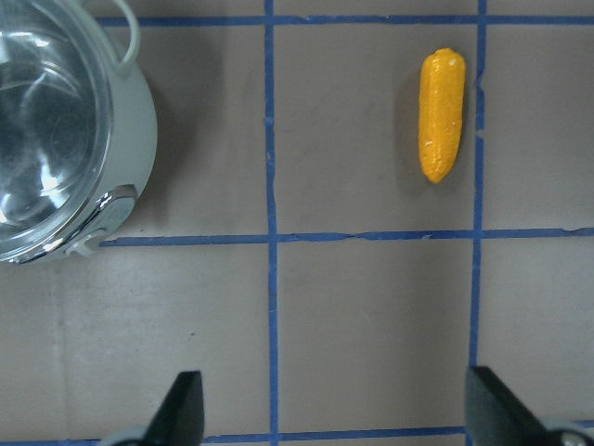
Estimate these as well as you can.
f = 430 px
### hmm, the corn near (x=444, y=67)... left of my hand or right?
right

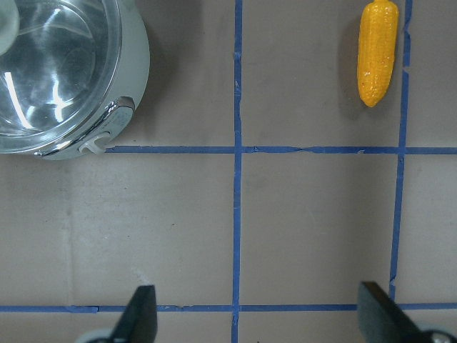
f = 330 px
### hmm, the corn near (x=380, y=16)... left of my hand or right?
right

